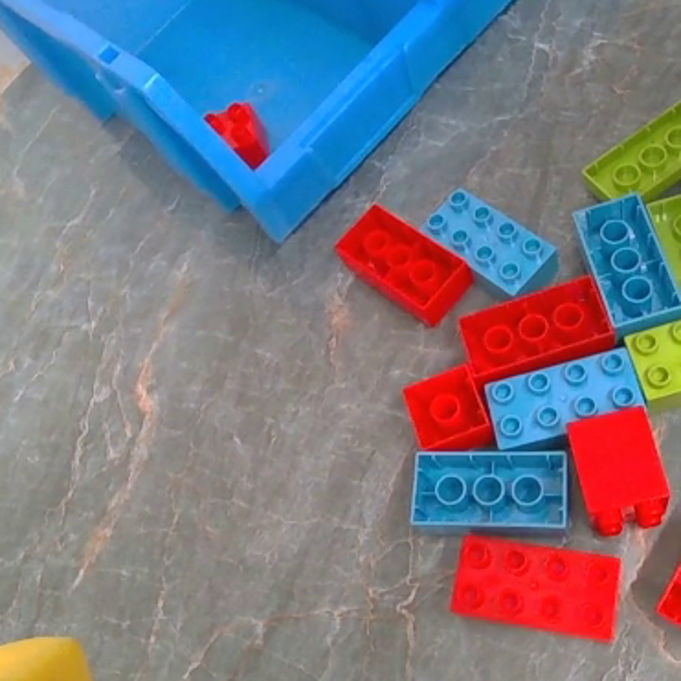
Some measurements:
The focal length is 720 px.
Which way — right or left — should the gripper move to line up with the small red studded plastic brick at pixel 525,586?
right

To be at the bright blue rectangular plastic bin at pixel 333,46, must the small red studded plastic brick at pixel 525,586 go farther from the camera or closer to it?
farther

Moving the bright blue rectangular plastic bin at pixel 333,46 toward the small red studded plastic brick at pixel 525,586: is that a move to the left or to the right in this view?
right

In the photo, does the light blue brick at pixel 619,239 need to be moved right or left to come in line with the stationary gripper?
left

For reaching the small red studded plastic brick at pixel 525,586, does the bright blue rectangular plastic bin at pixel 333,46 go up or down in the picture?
down

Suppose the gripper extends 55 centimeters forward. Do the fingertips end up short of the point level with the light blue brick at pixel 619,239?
No

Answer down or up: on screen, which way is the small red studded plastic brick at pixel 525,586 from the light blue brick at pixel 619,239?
down

